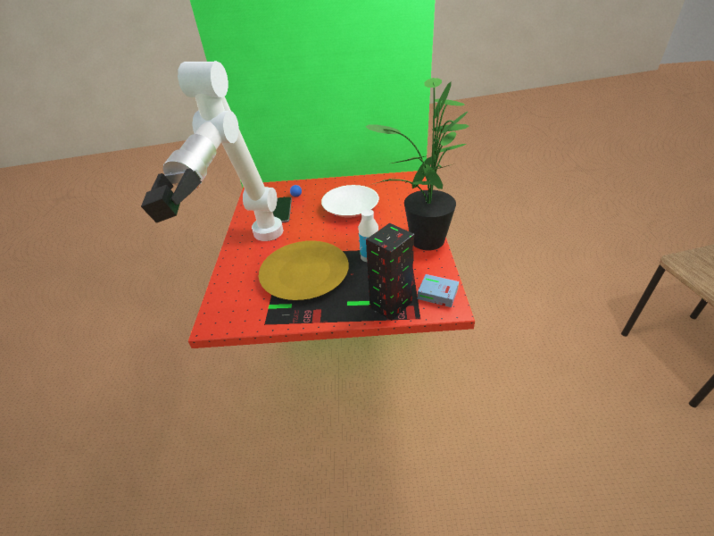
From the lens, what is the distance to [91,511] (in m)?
1.46

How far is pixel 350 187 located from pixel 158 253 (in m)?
1.84

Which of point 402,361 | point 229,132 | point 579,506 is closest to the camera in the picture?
point 229,132

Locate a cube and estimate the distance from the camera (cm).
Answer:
[160,204], 71.3 cm

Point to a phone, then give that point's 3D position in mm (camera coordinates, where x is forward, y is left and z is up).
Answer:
(283, 209), at (1290, 236, 187)

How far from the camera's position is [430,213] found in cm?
101.8

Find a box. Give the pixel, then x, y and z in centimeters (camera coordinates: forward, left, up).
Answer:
[438,290], at (94.0, -19.1, -5.3)

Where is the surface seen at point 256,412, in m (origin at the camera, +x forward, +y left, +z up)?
(1.721, 0.430, -0.617)

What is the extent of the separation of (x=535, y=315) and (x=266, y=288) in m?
1.54

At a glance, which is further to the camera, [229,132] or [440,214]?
[440,214]

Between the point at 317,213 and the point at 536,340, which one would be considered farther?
the point at 536,340

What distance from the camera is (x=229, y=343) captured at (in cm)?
91.9

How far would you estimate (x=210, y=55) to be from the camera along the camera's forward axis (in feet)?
3.87

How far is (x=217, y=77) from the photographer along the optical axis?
0.81m

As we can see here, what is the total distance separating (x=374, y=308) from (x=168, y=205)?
1.584ft

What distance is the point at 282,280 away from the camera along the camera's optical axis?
40.85 inches

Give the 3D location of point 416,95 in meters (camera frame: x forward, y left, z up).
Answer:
(1.275, -0.188, 0.547)

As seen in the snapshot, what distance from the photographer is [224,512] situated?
1432 millimetres

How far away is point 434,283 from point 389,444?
904 mm

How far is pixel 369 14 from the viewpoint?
3.702 ft
